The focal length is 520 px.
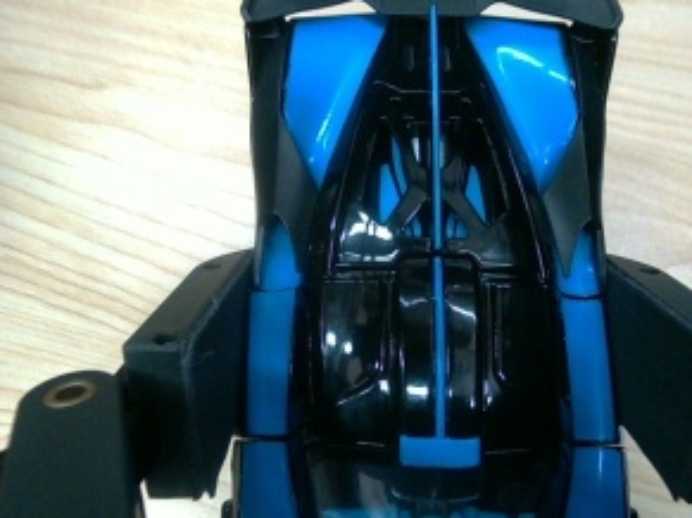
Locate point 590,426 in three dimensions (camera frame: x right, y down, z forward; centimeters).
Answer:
(3.8, 2.6, 7.7)

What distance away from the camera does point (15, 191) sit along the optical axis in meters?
0.188

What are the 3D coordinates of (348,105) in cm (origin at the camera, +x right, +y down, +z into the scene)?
(0.1, -2.5, 8.5)

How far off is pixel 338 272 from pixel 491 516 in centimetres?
4.5

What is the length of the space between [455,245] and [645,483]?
0.104m

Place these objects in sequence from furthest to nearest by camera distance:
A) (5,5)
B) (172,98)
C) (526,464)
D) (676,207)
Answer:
(5,5), (172,98), (676,207), (526,464)

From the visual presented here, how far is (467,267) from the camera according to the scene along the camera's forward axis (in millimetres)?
82

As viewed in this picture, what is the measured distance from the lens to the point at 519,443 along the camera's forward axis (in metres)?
0.079

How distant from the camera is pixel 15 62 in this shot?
21.0 cm

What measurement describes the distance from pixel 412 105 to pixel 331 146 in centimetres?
1.6

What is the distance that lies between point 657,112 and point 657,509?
132 mm

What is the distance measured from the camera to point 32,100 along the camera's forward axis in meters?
0.202

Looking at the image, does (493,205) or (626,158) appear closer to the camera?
(493,205)

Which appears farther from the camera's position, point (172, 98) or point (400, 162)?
point (172, 98)

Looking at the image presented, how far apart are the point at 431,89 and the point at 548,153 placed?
0.072ft

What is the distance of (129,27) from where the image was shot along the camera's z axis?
0.698ft

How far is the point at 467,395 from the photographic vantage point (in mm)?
79

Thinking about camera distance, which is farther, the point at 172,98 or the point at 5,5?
the point at 5,5

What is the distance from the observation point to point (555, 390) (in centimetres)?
8.0

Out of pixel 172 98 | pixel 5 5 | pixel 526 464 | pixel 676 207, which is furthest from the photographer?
pixel 5 5

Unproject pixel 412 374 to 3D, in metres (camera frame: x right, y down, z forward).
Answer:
(0.010, 0.018, 0.079)

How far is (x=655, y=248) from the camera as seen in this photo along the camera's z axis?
16.1 cm

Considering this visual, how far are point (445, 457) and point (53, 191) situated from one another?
6.69 inches
